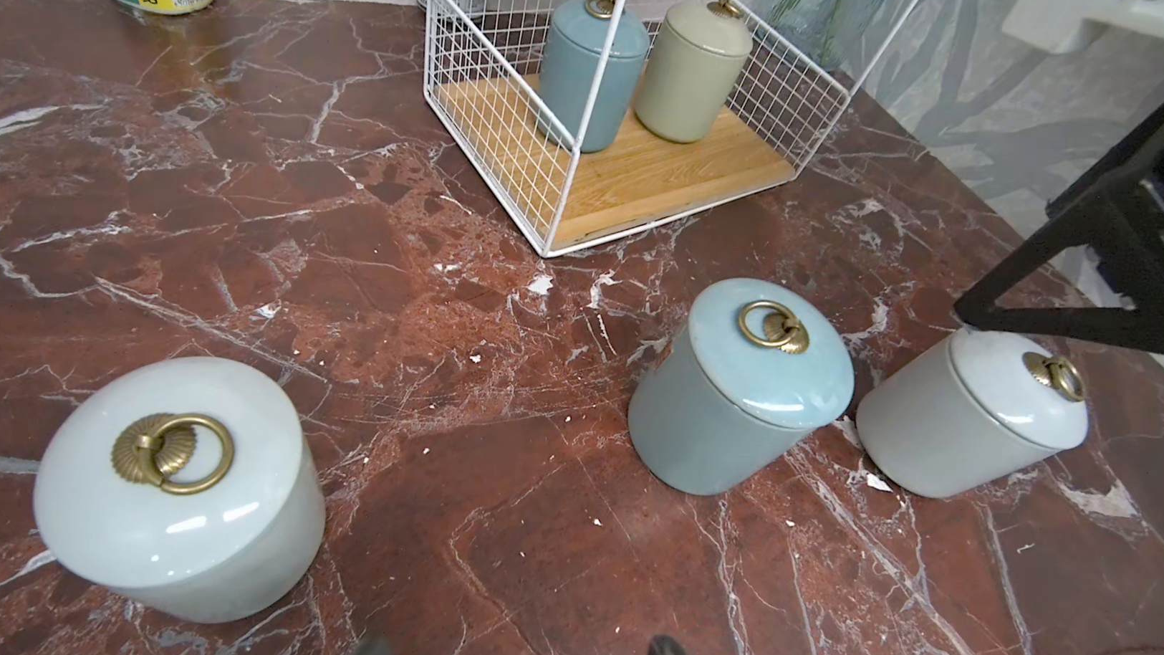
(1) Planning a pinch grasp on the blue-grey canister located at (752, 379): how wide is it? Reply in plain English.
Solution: roughly 2.9 inches
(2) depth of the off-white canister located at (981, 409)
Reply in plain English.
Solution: 9.9 inches or so.
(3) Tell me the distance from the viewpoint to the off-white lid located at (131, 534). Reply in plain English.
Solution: The depth is 5.4 inches.
